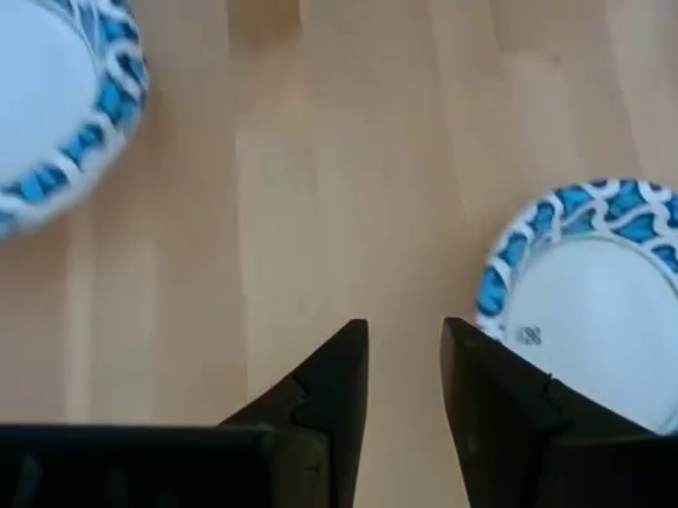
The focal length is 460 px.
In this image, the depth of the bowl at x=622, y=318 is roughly 28.3 centimeters.
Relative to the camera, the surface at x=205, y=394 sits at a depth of 25.2 centimeters.
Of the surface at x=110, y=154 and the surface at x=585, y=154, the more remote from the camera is the surface at x=585, y=154.
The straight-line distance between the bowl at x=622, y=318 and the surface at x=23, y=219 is 33.8 centimeters.
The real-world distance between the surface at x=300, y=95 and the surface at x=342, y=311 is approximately 14.3 centimeters.
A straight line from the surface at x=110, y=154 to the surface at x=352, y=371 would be 20.1 centimeters long.
